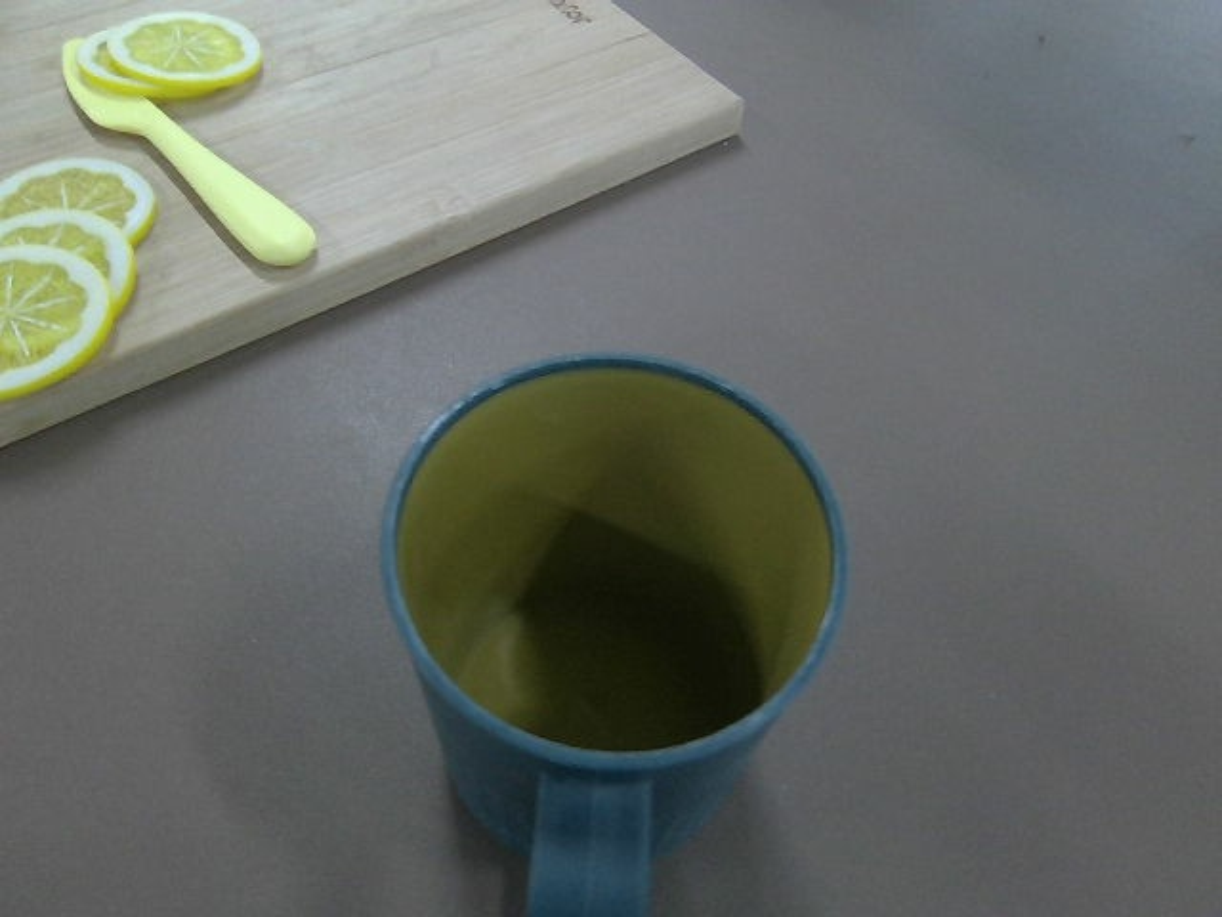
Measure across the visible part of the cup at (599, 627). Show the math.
True span ≈ 7.5 cm
Edges: (394, 484), (759, 739)
Span in pixels = √((759 - 394)² + (739 - 484)²) = 445 px
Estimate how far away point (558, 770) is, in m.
0.14
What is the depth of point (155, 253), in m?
0.30
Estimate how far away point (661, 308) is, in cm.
32.5
